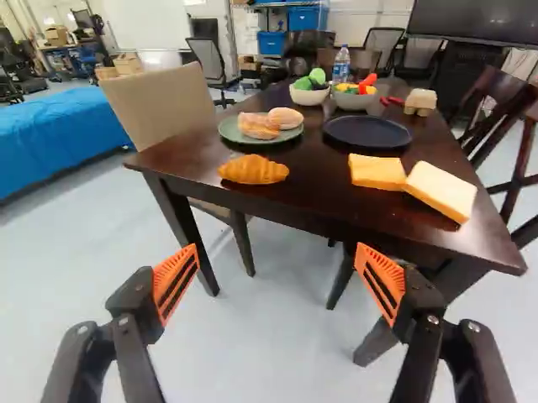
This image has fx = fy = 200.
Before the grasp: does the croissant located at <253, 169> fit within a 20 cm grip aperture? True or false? true
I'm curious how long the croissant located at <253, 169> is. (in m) Around 0.141 m long.
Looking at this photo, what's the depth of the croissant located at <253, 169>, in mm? 384 mm.
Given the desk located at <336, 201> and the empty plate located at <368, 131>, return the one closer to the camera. The desk, it seems.
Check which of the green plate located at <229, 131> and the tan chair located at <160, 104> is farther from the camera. That would be the tan chair.
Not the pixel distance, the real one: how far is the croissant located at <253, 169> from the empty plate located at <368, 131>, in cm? About 42.6 cm, straight-line.
